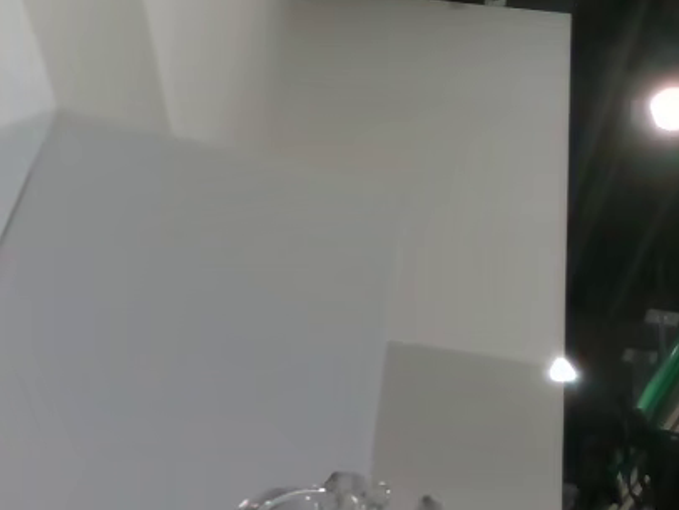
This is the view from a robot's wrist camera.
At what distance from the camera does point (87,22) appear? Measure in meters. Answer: It's 1.127 meters away.
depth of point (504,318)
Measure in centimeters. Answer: Maybe 202.5 centimeters.
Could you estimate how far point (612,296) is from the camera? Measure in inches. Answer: That's 193.6 inches.
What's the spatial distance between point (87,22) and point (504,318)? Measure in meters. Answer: It's about 1.149 meters.
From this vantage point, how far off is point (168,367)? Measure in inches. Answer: I'd estimate 35.9 inches.
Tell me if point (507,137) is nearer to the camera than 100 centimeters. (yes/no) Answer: No
